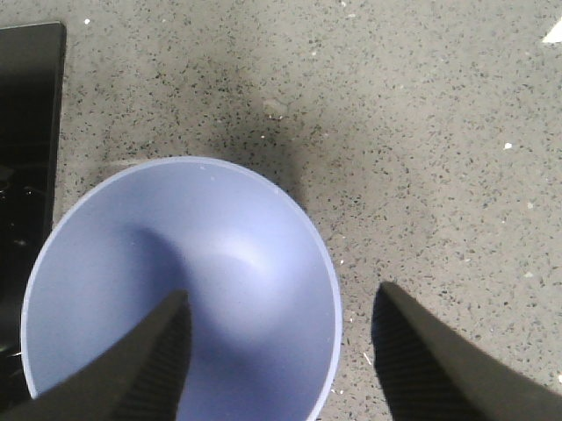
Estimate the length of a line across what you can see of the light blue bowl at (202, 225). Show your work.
Real size ≈ 15.0 cm
Edges: (36, 263), (340, 313)
Size in the image = sqrt((340 - 36)^2 + (313 - 263)^2) = 308 px
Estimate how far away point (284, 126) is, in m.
0.28
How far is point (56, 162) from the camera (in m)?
0.30
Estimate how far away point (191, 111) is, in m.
0.29
